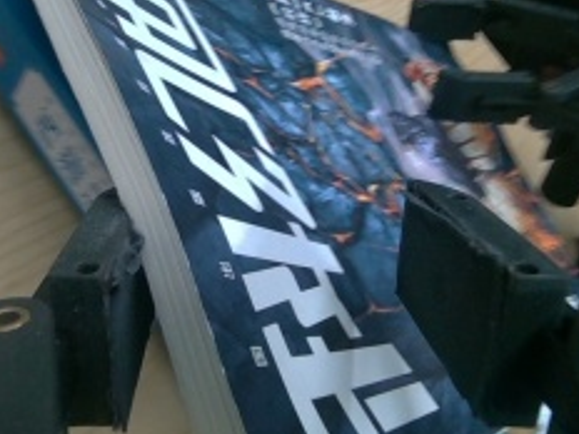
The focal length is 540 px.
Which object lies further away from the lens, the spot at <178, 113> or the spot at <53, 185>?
the spot at <53, 185>

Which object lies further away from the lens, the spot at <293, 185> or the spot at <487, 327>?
the spot at <293, 185>

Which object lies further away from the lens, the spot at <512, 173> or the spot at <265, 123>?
the spot at <512, 173>

